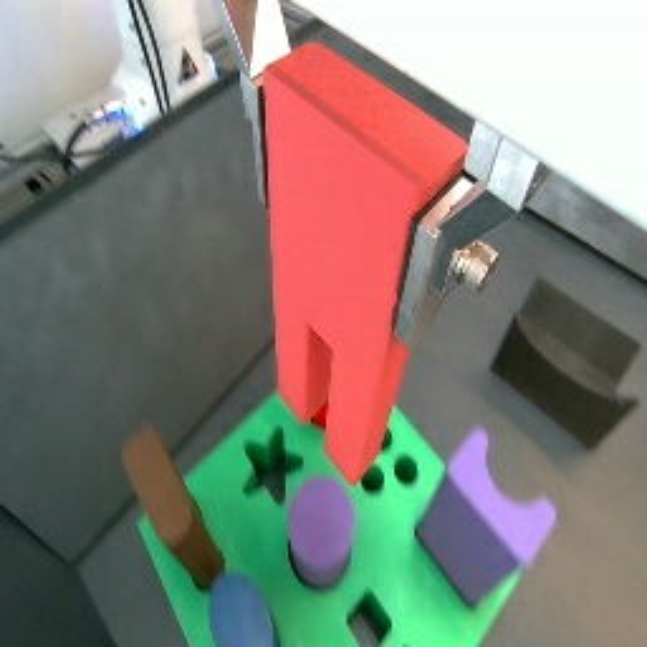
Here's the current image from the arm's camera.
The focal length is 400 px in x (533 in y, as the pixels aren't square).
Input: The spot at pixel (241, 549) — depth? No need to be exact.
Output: Roughly 0.32 meters from the viewpoint.
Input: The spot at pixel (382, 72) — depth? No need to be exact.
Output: Roughly 0.57 meters from the viewpoint.
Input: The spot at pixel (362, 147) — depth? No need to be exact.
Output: Roughly 0.11 meters from the viewpoint.
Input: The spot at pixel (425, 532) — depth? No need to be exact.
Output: Roughly 0.31 meters from the viewpoint.
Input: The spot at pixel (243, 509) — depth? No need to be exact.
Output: Roughly 0.34 meters from the viewpoint.
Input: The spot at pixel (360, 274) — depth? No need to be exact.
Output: Roughly 0.13 meters from the viewpoint.
